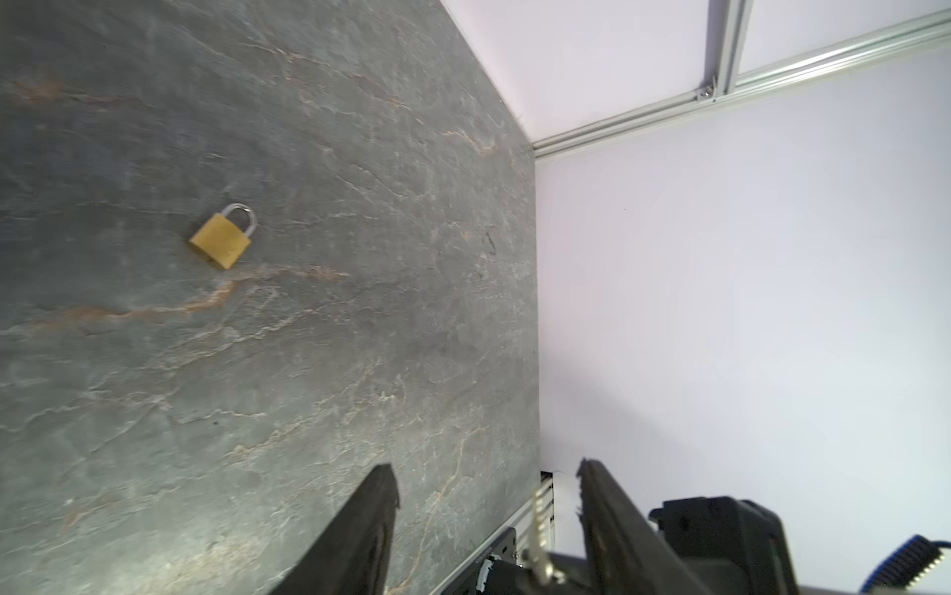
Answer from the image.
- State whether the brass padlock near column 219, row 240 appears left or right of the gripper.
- It's left for the brass padlock near column 219, row 240.
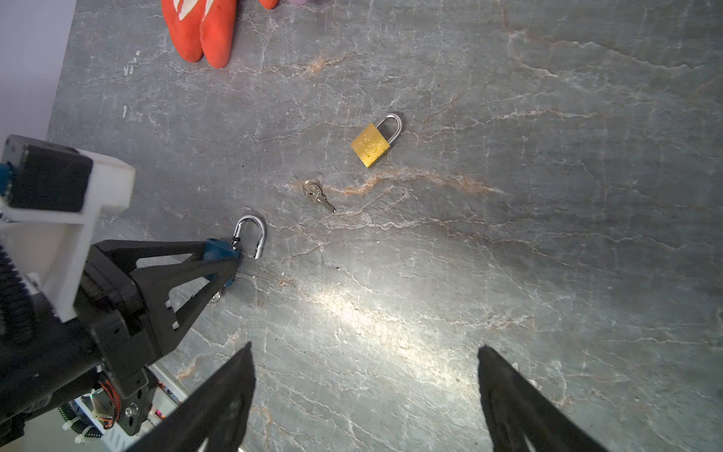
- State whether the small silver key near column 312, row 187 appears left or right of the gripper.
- It's left for the small silver key near column 312, row 187.
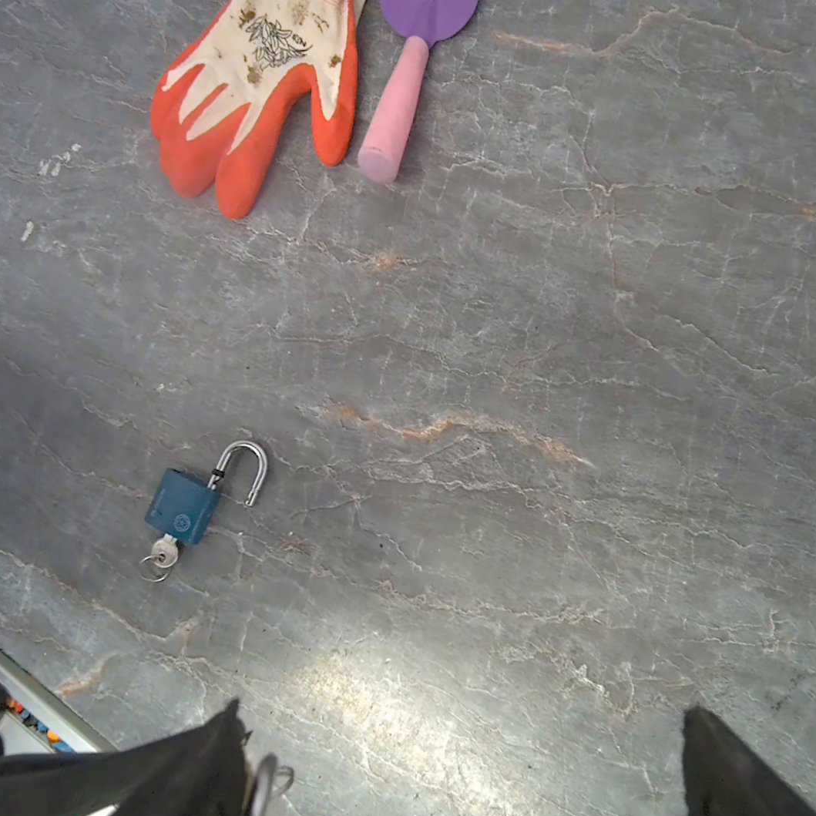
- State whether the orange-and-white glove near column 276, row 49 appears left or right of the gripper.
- It's left for the orange-and-white glove near column 276, row 49.
